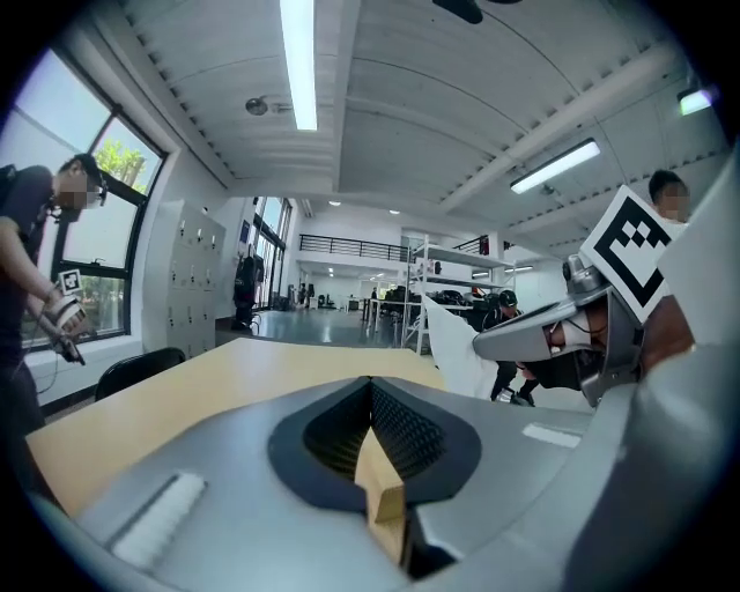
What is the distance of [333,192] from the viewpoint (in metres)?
2.416

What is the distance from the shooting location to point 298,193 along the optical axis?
237.0 centimetres

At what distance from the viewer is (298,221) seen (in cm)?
442.9

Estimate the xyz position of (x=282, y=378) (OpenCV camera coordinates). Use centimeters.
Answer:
(-28.4, 27.9, 50.6)

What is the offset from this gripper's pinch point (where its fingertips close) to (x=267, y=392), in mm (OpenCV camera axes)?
(-291, 223, 299)

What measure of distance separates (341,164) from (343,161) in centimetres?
8.1

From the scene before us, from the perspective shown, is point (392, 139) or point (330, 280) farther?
point (330, 280)

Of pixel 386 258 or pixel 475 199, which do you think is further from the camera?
pixel 386 258

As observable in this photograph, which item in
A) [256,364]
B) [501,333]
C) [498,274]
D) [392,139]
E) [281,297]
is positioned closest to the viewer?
[501,333]

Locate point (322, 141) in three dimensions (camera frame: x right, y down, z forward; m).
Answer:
(-0.553, -1.791, 1.627)

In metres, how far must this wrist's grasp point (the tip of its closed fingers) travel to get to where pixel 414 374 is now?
0.619

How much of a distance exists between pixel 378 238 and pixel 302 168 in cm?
290.8

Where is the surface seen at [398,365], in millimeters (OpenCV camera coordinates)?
(128, 318, 728)

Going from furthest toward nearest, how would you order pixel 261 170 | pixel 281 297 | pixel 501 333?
pixel 281 297, pixel 261 170, pixel 501 333

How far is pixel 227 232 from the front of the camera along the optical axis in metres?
2.429

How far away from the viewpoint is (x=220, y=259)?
1875 millimetres

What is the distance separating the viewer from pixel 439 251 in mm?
2399

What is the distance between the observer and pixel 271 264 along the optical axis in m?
4.203

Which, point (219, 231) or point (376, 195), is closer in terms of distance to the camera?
point (219, 231)

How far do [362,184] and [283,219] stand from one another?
301.0 cm

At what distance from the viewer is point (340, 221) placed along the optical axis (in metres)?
4.573

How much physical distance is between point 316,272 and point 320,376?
4580 millimetres

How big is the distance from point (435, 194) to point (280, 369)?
3.128 m

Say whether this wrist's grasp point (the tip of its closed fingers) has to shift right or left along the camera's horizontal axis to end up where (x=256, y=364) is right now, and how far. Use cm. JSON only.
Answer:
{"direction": "left", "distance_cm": 43.0}

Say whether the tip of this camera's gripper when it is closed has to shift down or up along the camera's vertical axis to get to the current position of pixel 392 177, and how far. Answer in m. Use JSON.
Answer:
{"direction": "up", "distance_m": 1.769}

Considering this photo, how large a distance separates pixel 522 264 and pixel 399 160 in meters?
4.303

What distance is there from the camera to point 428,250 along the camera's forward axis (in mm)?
2390
